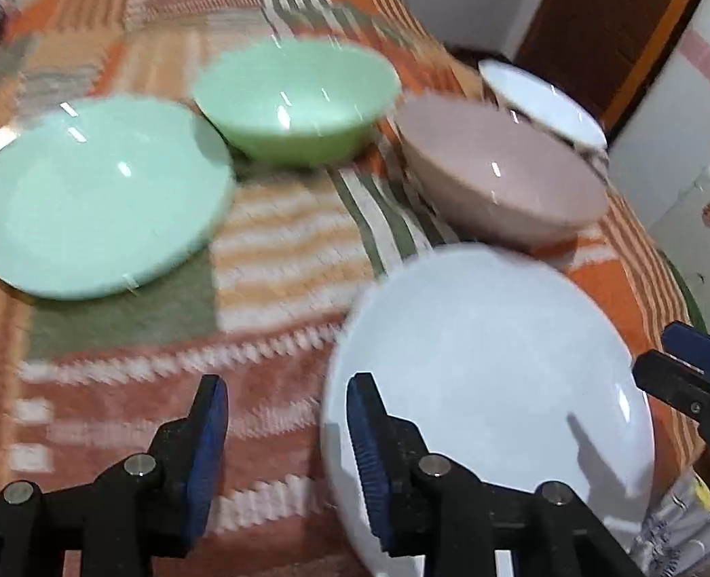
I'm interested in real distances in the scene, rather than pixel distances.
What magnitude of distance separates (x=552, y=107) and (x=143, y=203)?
42.0 centimetres

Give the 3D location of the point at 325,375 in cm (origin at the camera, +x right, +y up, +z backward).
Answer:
(-1.3, -4.1, -19.4)

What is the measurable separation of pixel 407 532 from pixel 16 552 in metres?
0.069

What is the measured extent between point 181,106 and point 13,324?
0.203 metres

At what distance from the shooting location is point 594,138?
356mm

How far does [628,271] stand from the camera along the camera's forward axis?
0.968ft

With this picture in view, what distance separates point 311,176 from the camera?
26.9 cm

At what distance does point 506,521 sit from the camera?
0.227ft

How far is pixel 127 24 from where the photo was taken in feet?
1.438

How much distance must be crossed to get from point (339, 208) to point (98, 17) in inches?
20.83

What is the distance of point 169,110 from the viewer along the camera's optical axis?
275 mm

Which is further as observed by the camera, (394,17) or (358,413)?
(394,17)

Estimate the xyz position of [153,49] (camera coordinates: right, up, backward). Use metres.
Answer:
(-0.206, 0.258, -0.353)

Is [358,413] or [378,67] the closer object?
[358,413]

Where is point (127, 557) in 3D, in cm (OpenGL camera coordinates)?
(-3.4, -4.3, -4.8)

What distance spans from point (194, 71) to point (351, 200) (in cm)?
22.3

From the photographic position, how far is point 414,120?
269 millimetres

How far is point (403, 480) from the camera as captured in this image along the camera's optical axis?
0.077m

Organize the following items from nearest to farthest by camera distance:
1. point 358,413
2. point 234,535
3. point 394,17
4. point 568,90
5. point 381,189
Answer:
1. point 358,413
2. point 234,535
3. point 381,189
4. point 394,17
5. point 568,90

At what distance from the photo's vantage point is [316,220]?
0.792ft

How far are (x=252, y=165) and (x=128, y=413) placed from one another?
0.185m

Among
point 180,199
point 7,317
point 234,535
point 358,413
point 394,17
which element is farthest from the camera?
point 394,17

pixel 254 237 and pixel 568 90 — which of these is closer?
pixel 254 237
